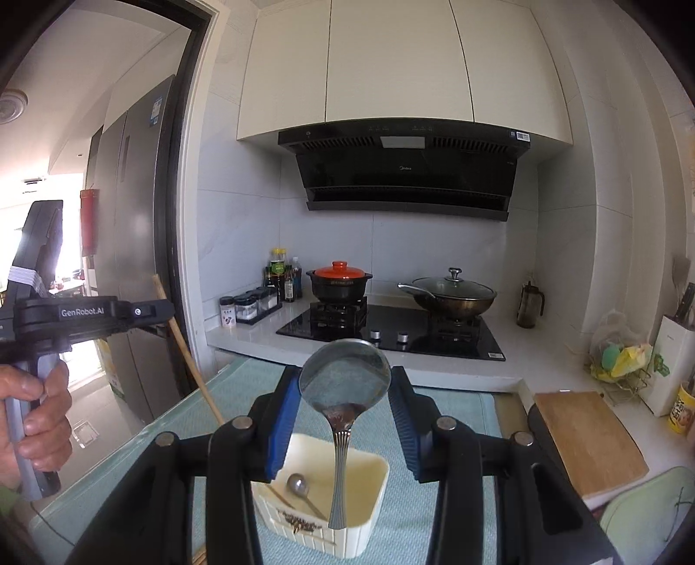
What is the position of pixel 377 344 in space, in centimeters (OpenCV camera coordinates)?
(10.4, 13.2, 80.0)

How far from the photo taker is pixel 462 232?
41.73 inches

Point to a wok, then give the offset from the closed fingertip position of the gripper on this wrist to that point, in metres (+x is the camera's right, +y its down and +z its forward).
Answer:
(448, 296), offset (0.316, -0.049, 0.634)

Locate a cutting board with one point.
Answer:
(586, 438)

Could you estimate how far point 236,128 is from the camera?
0.839 meters

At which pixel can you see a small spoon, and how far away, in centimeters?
(298,485), 35.5 centimeters

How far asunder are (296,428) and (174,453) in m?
0.523

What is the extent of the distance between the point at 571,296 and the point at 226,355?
3.990 ft

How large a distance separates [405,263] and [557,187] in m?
0.758

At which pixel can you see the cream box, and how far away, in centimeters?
[369, 522], 21.6 centimeters

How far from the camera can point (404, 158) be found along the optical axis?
0.882 meters

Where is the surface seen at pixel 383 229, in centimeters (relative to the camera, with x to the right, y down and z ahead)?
(18.1, -32.0, 116.1)

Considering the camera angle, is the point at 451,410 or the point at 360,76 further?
the point at 360,76

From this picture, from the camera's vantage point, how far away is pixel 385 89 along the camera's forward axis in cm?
66.6

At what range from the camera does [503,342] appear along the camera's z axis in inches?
31.56

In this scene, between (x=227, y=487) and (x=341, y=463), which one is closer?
(x=227, y=487)

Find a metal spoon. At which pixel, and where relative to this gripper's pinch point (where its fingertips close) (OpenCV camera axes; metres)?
(345, 378), offset (0.000, -0.006, -0.026)

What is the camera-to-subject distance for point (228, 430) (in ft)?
0.233

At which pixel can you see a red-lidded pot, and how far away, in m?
(338, 285), 0.929 m

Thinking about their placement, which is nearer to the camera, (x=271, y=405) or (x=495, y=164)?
(x=271, y=405)

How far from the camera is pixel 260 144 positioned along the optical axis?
0.947m

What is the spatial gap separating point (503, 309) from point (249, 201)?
1.223 m

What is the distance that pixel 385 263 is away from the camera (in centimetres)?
119.7
